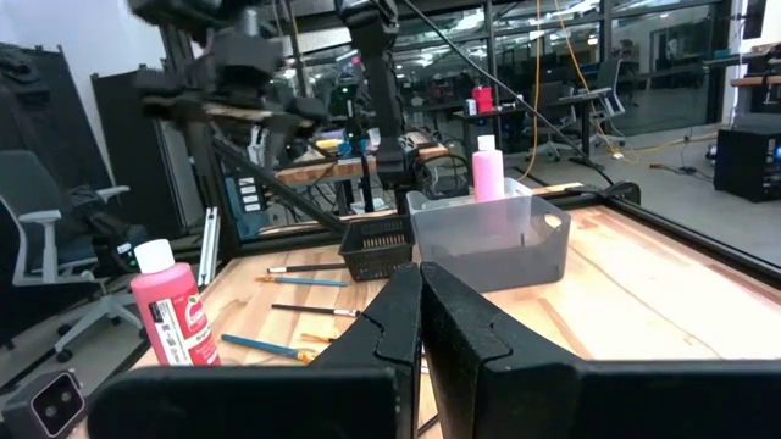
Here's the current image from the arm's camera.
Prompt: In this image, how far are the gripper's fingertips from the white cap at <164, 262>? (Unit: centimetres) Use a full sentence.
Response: The separation between the fingertips and the white cap at <164, 262> measures 28.2 cm.

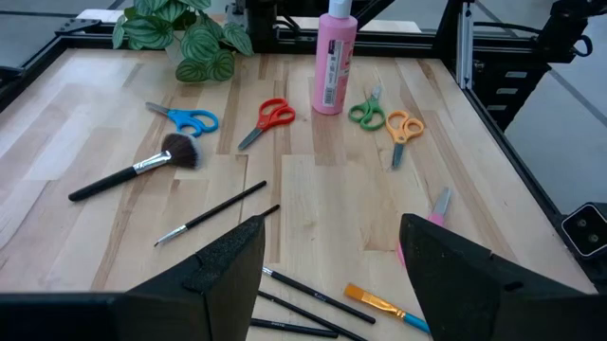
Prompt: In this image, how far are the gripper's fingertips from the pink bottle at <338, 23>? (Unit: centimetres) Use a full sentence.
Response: The separation between the fingertips and the pink bottle at <338, 23> measures 34.3 cm.

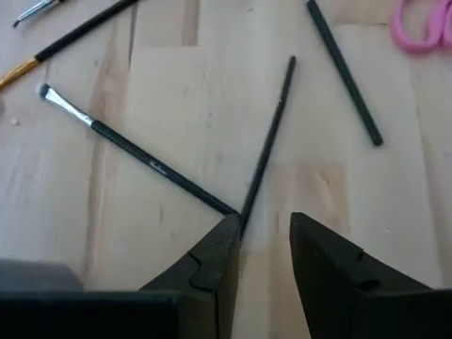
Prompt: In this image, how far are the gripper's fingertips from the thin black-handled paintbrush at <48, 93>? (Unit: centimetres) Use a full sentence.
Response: The separation between the fingertips and the thin black-handled paintbrush at <48, 93> measures 16.4 cm.

